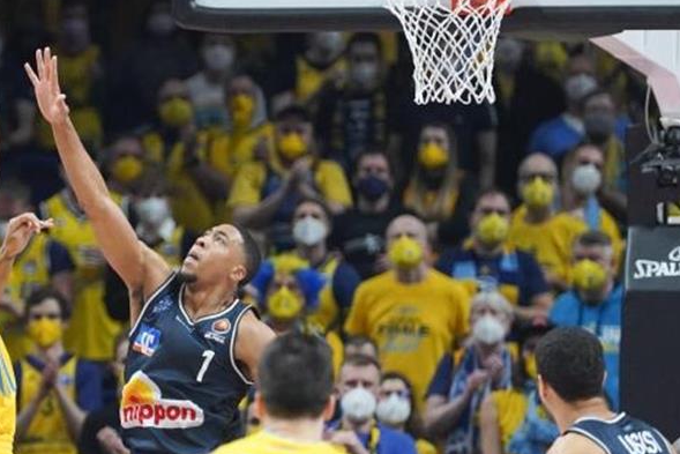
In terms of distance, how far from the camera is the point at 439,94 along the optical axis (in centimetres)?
1881

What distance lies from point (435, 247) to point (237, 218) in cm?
131

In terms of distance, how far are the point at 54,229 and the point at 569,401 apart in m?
11.6

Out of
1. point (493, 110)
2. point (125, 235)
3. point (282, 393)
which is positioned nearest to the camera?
point (282, 393)

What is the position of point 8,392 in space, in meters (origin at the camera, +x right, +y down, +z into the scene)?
(-1.13, 0.57, 15.88)

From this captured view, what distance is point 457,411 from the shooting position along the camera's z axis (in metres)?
23.2

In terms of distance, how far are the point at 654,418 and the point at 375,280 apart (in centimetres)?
540

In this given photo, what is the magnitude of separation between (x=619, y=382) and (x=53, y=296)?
6246mm

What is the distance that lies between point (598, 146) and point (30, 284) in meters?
3.29

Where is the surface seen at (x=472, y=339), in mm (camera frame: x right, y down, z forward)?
(680, 574, 23782)

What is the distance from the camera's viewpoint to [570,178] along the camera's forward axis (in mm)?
25643

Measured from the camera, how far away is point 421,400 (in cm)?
2371

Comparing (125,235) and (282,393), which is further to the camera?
(125,235)

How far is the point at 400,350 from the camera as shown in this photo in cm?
2410

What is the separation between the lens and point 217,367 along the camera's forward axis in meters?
16.5

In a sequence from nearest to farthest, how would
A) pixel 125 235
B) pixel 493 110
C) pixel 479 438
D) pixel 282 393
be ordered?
1. pixel 282 393
2. pixel 125 235
3. pixel 479 438
4. pixel 493 110

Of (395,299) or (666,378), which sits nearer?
(666,378)

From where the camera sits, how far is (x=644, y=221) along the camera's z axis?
19656 mm

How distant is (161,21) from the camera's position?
2943cm

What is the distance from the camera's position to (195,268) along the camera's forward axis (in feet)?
54.8

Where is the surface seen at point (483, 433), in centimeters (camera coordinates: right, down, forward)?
(71, 102, 2300)

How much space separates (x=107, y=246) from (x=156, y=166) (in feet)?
34.6

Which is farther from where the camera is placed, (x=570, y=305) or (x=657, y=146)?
(x=570, y=305)
